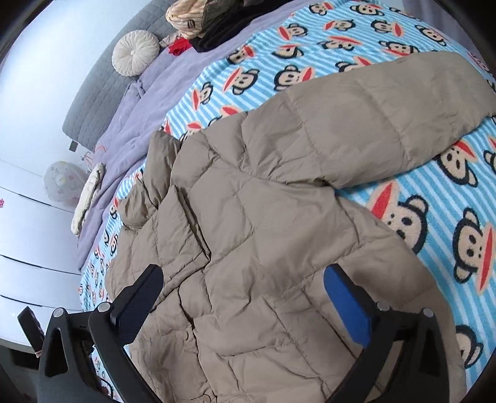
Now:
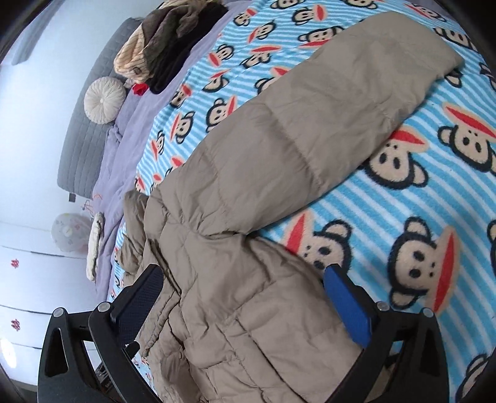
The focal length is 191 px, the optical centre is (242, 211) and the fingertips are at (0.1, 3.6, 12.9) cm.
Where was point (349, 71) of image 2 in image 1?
[429, 83]
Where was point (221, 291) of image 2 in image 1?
[298, 249]
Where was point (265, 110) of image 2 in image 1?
[357, 85]
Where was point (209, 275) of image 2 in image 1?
[281, 229]
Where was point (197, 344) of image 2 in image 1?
[226, 323]
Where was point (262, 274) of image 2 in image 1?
[354, 233]
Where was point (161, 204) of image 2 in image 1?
[207, 147]
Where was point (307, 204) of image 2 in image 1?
[395, 175]
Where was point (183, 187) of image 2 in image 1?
[254, 128]
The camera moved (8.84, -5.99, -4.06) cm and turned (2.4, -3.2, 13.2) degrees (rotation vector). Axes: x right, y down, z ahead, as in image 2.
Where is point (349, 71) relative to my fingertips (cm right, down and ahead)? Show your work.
Match in image 1: (429, 83)
Lens distortion: too large to triangulate
Depth by eye ≈ 14.8 cm
Right of the camera ≈ 12.2 cm
Down from the camera ≈ -16.1 cm
Offset = (right, down, depth) − fingertips = (12.2, -16.1, 14.8) − (0.1, 3.6, 12.9) = (12.1, -19.7, 1.9) cm
Between the fingers? no
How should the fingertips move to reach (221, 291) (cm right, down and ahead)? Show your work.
Match in image 1: (298, 249)
Lens distortion: small
Without the rotation = (298, 249) rotated by (-2.4, 3.2, -13.2) degrees = (319, 243)
Parallax in x = 319 − 221 = 98 px
Pixels from centre = 319 − 242 = 77 px
Depth = (focal length × move right − pixels from centre × move ahead) / parallax = (191 × 8.84 − 77 × (-4.06)) / 98 = (1688.44 − (-312.62)) / 98 = 2001.06 / 98 = 20.4 cm
Right of the camera ≈ -2.5 cm
Down from the camera ≈ 9.1 cm
Offset = (right, down, depth) − fingertips = (-2.5, 9.1, 20.4) − (0.1, 3.6, 12.9) = (-2.6, 5.5, 7.5) cm
Between the fingers? no
